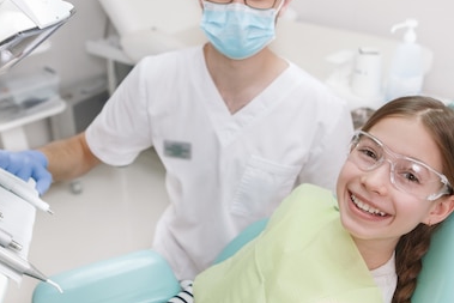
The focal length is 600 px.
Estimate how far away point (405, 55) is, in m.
1.983
